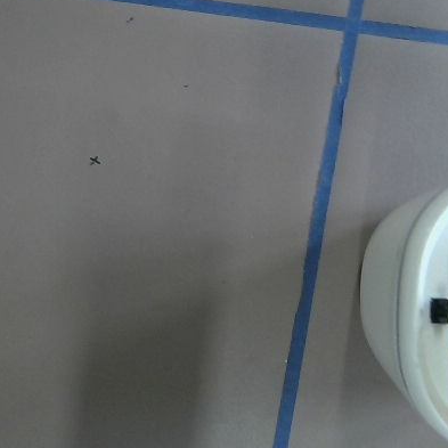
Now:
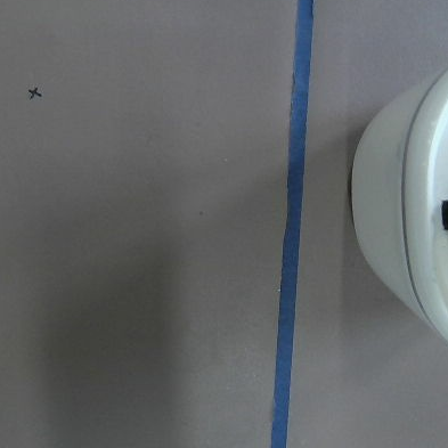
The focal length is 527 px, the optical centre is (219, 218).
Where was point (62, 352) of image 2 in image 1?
[82, 392]
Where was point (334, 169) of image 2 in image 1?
[347, 257]
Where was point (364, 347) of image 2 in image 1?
[359, 426]
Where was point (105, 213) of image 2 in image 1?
[139, 271]
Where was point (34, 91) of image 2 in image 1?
[95, 159]
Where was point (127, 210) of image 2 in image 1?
[159, 270]
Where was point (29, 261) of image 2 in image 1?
[66, 305]
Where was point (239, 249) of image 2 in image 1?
[255, 318]
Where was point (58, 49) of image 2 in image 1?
[121, 126]
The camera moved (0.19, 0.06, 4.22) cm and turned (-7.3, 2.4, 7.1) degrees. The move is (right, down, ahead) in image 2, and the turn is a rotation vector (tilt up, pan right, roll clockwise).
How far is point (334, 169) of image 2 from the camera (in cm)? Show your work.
In image 1: (347, 257)
Lens distortion: small
With the camera's turn undone = (347, 257) rotated by (7.3, -2.4, -7.1) degrees = (324, 175)
Disparity in x = 324 - 334 = -10 px
Pixels from centre = 324 - 219 = 105 px
Depth = (focal length * move right - pixels from centre * move ahead) / disparity = (527 * 0.19 - 105 * 4.22) / (-10) = (100.13 - 443.1) / (-10) = -342.97 / (-10) = 34.3 cm
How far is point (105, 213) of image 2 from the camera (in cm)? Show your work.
In image 1: (139, 271)
Lens distortion: small
With the camera's turn undone = (139, 271) rotated by (7.3, -2.4, -7.1) degrees = (120, 215)
Disparity in x = 120 - 105 = 15 px
Pixels from centre = 120 - 219 = -99 px
Depth = (focal length * move right - pixels from centre * move ahead) / disparity = (527 * 0.19 - (-99) * 4.22) / 15 = (100.13 - (-417.78)) / 15 = 517.91 / 15 = 34.5 cm
